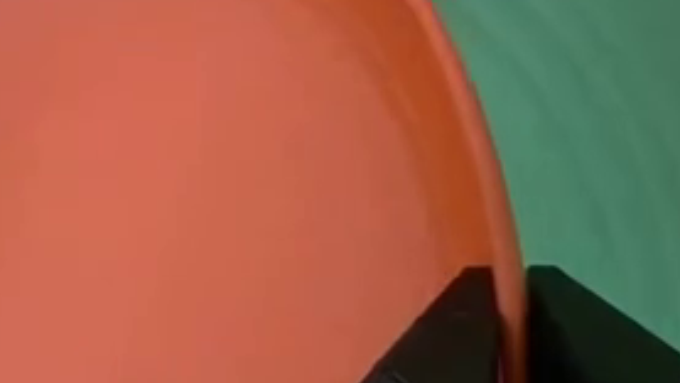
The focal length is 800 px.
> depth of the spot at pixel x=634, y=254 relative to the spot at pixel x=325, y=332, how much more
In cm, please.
3.4 cm
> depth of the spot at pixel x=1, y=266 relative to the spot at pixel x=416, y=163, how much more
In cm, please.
4.6 cm
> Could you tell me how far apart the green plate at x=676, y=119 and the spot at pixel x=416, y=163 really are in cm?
6.1 cm
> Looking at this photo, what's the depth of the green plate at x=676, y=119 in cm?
14.5 cm
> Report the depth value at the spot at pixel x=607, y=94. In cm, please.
15.4 cm
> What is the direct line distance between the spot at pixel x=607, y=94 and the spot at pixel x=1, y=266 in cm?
12.4 cm
